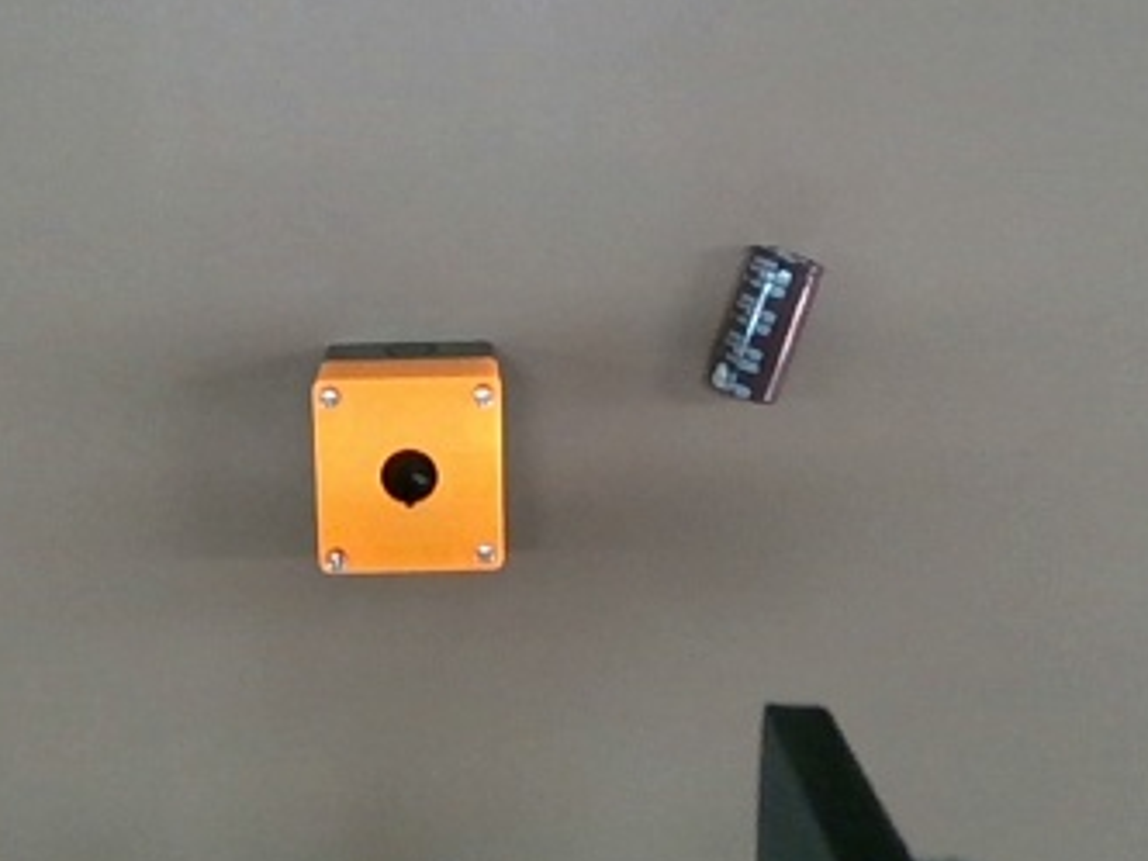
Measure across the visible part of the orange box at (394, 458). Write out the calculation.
Actual size: about 7.0 cm
Endpoints: (316, 458), (499, 458)
Apparent size = 499 - 316 = 183 px
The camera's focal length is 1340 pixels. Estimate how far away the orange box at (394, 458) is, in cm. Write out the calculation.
Depth = focal length * actual size / apparent size = 1340 * 7.0 / 183 = 51.3 cm
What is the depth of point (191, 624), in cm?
59.0
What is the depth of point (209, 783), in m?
0.602
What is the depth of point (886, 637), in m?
0.597
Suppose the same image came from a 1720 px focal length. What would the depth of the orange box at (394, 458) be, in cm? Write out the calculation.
Depth = focal length * actual size / apparent size = 1720 * 7.0 / 183 = 65.8 cm
